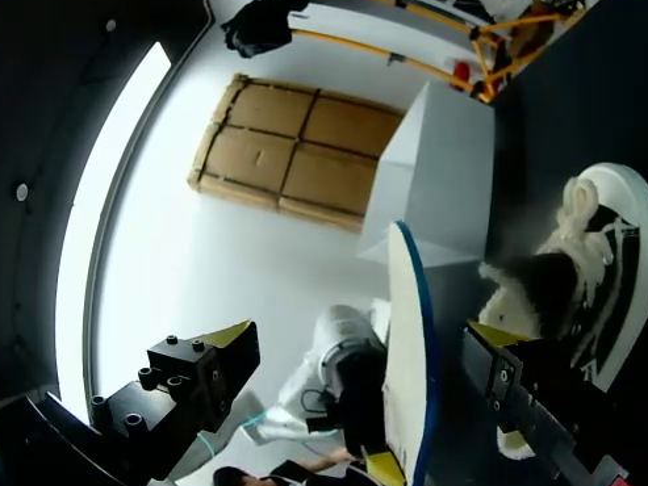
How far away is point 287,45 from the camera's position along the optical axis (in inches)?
67.01

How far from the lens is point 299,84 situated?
1563 millimetres

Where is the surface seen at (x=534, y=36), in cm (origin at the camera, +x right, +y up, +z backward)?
(129.3, 133.4, -101.3)

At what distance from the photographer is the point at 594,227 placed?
119 millimetres

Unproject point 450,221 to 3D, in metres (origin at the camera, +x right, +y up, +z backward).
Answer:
(0.180, 0.030, -0.370)

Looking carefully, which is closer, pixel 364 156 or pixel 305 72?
pixel 364 156

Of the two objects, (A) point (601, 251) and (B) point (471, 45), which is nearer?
(A) point (601, 251)

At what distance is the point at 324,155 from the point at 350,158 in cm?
14.7

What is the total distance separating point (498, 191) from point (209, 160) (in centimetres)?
154.8

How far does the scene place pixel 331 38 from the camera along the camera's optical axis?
44.70 inches

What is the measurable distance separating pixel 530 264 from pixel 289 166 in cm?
147.5

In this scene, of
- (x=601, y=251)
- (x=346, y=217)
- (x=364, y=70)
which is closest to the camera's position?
(x=601, y=251)

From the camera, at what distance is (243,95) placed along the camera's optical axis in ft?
5.118

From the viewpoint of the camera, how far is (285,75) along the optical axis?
166.9 cm

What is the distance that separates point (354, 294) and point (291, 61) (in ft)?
5.409

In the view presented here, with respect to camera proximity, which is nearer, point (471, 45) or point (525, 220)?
point (525, 220)

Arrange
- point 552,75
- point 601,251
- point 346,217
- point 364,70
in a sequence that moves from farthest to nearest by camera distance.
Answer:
point 364,70 → point 346,217 → point 552,75 → point 601,251

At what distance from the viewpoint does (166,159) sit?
1.598 m

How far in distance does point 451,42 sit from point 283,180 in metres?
1.586

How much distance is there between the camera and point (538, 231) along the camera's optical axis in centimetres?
25.6

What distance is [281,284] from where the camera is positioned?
155.4cm

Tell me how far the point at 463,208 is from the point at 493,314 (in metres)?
0.231

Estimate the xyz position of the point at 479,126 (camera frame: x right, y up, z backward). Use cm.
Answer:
(26.2, 20.1, -39.6)
